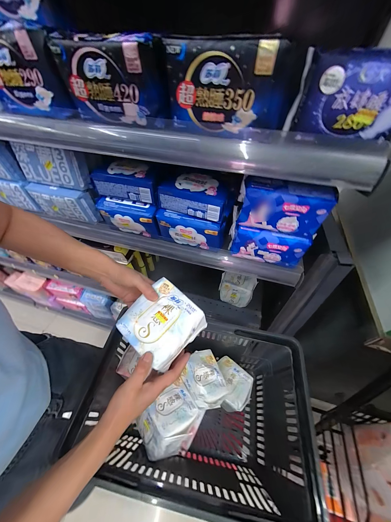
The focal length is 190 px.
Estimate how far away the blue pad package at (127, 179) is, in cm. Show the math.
Edges: (91, 173), (155, 184)
Actual span ≈ 15.1 cm
Span in pixels = sqrt((155 - 91)^2 + (184 - 173)^2) = 65 px
Distance = focal length * actual span / span in pixels = 190 * 15.1 / 65 = 44.1 cm
